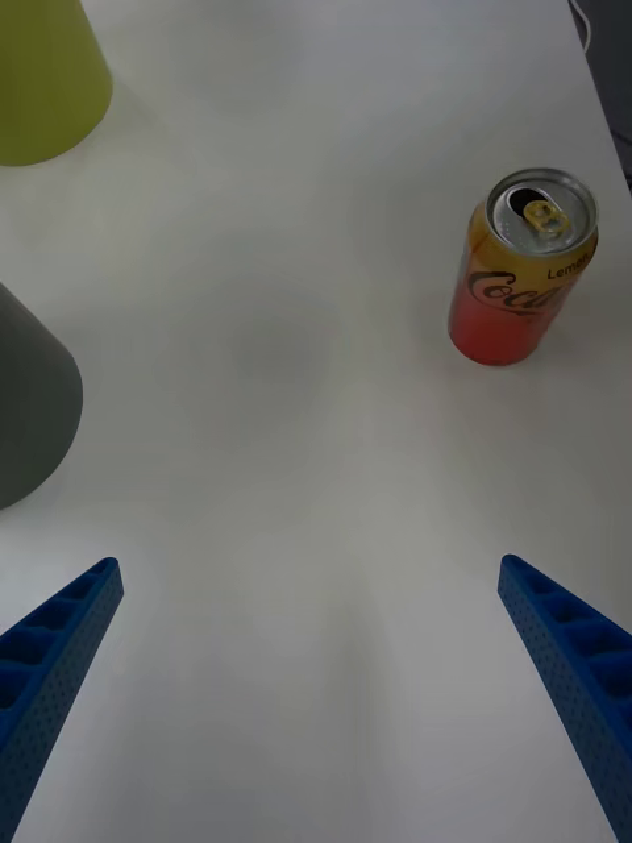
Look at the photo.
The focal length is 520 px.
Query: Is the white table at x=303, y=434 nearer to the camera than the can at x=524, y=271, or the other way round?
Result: The can
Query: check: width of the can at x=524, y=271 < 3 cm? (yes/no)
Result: No
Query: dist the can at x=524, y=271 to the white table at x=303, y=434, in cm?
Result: About 17.7 cm
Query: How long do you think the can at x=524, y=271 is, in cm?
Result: About 12.8 cm
